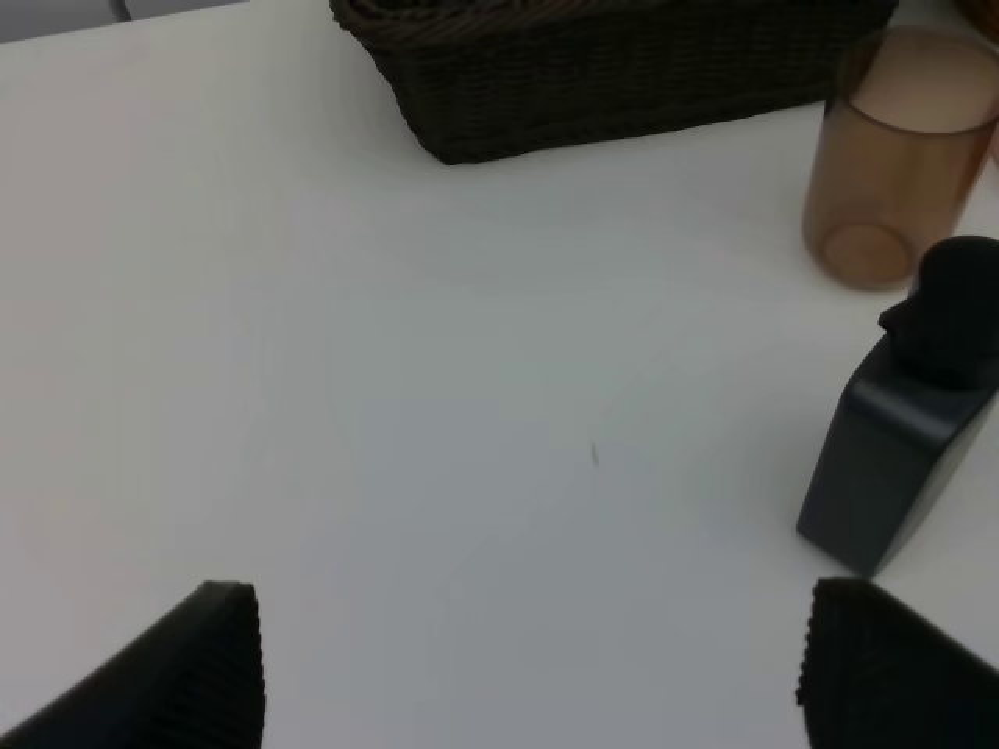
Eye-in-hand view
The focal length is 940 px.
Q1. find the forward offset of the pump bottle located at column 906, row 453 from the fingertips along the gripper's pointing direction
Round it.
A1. 6 inches

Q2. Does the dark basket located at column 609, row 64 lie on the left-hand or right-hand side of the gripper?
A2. right

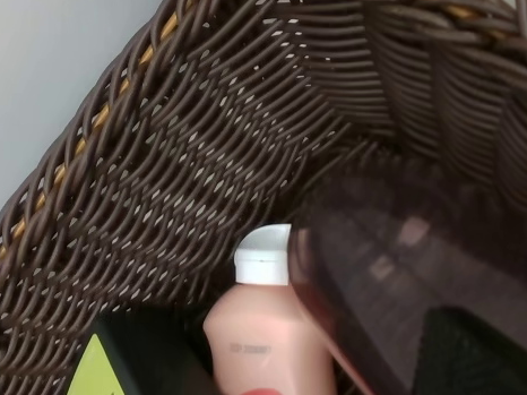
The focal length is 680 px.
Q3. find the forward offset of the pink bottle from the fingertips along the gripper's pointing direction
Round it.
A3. 3 inches

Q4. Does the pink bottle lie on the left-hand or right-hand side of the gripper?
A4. right

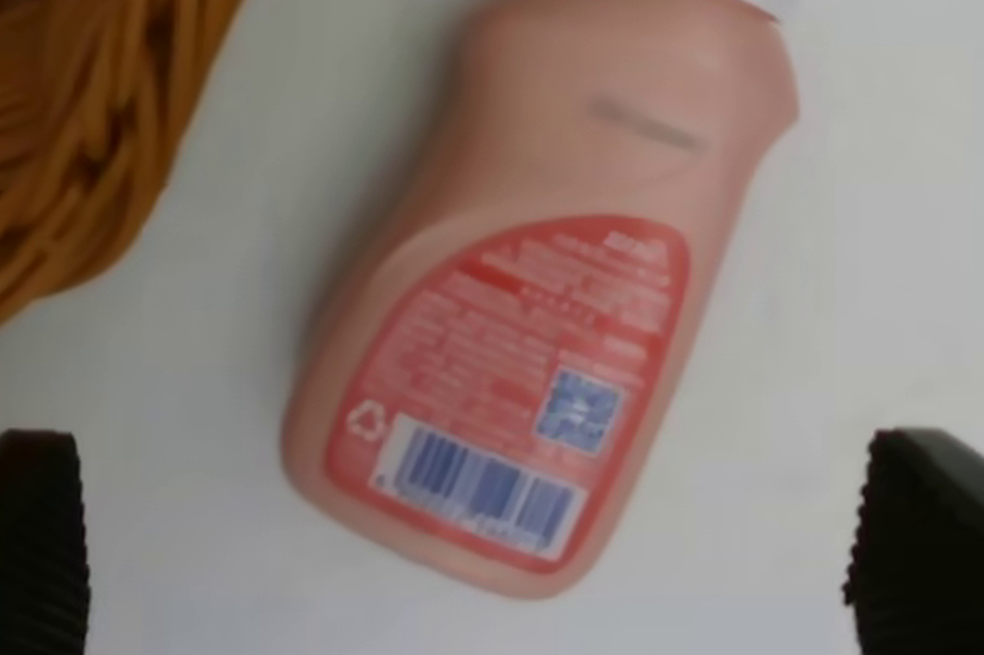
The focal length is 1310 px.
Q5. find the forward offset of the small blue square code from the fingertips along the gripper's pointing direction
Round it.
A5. 2 inches

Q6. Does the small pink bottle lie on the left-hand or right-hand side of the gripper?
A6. right

